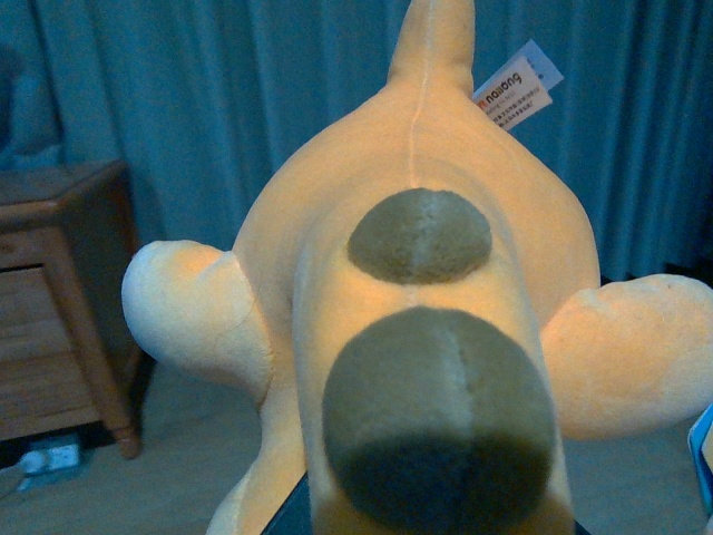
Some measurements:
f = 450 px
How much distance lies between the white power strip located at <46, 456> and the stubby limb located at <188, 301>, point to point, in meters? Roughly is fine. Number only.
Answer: 0.94
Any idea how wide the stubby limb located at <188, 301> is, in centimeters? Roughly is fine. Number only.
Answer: 4
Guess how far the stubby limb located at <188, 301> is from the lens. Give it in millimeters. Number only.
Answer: 123
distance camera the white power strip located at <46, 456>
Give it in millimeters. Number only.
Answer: 821
